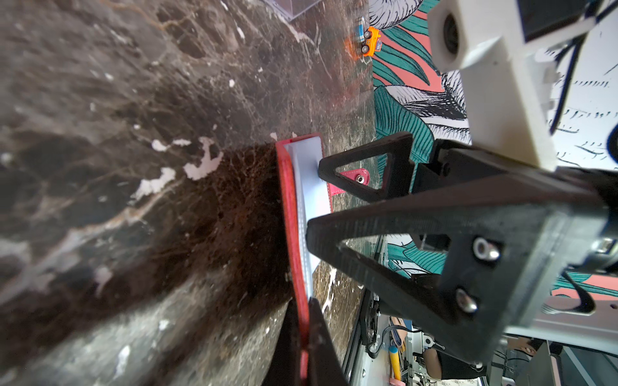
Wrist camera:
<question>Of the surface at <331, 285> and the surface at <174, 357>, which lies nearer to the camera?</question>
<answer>the surface at <174, 357></answer>
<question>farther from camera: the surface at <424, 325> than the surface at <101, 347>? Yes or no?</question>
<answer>yes</answer>
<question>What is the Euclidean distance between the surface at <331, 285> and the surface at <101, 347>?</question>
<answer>202 millimeters</answer>
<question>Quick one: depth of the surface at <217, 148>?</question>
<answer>99 millimeters</answer>
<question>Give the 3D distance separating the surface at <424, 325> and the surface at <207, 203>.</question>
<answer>103 millimeters</answer>
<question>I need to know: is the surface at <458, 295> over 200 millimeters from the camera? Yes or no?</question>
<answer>no</answer>
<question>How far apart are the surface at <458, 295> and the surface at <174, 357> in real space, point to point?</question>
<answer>109 millimeters</answer>
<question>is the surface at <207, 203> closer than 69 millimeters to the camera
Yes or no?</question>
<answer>no</answer>
